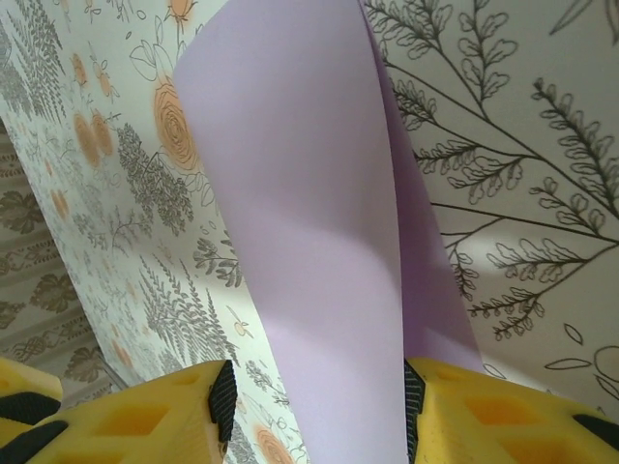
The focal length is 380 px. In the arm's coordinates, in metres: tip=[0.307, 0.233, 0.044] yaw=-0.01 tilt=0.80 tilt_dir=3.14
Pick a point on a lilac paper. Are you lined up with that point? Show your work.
Lilac paper: at (278, 86)
Where the gripper would land if it went straight down: (393, 316)
Error right in the picture: about -0.046 m
Error up in the picture: about 0.064 m
Picture right, in the arm's axes = (cos(yaw), sin(yaw)) = (cos(-0.01), sin(-0.01)) = (1.000, -0.010)
Picture up, in the arm's axes = (-sin(yaw), cos(yaw)) = (0.010, 1.000)
Move = error right * picture right + error up * picture up = -0.046 * (1.000, -0.010) + 0.064 * (0.010, 1.000) = (-0.045, 0.064) m
Goal = tip + move = (0.307, 0.233) + (-0.045, 0.064) = (0.262, 0.297) m
Length of the move = sqrt((-0.045)^2 + 0.064^2) = 0.078 m
Lined up (within 0.02 m)? 0.078 >= 0.02, so no
